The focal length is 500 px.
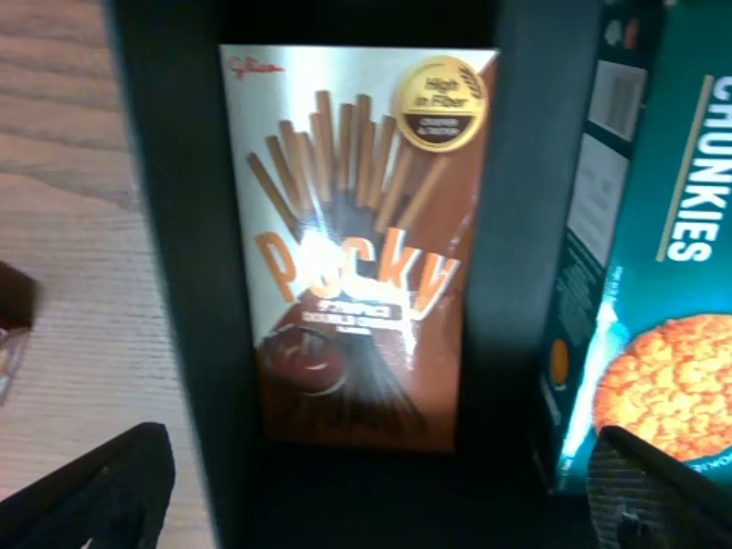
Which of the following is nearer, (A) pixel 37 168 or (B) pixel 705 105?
(B) pixel 705 105

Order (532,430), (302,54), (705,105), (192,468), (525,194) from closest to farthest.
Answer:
(705,105) < (302,54) < (525,194) < (532,430) < (192,468)

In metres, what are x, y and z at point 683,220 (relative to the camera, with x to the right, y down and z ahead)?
(0.082, -0.014, 0.125)

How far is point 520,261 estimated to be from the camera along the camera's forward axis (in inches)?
7.12

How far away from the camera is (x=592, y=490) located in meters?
0.09

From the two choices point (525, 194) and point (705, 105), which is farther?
point (525, 194)

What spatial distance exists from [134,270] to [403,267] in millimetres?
113

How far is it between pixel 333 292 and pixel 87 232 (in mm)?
104

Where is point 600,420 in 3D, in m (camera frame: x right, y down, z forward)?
(0.074, 0.046, 0.155)

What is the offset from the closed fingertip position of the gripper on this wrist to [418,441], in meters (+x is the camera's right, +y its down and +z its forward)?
(0.020, 0.031, 0.097)

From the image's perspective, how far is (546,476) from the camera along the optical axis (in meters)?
0.18

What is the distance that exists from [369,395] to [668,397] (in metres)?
0.10

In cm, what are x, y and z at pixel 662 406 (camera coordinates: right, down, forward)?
(9.1, 4.1, 15.0)

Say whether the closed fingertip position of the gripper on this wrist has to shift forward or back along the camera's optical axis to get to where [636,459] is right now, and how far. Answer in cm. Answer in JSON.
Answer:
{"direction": "back", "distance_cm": 1.8}

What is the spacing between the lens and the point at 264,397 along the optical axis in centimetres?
18.7

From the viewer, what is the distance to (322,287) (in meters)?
0.16

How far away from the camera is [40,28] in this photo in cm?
16.1

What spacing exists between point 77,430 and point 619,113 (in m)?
0.27

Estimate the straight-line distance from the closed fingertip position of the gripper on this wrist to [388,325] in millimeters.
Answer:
76

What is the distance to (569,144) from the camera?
0.527ft

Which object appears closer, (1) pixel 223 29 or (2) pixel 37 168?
(1) pixel 223 29

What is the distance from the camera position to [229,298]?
5.82 inches

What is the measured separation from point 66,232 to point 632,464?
20.3 cm

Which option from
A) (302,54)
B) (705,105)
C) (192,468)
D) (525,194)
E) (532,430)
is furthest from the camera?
(192,468)

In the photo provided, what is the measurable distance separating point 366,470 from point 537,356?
8.0cm

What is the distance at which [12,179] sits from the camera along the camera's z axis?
186mm

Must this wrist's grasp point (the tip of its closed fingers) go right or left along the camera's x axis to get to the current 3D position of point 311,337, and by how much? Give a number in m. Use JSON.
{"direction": "left", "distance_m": 0.020}
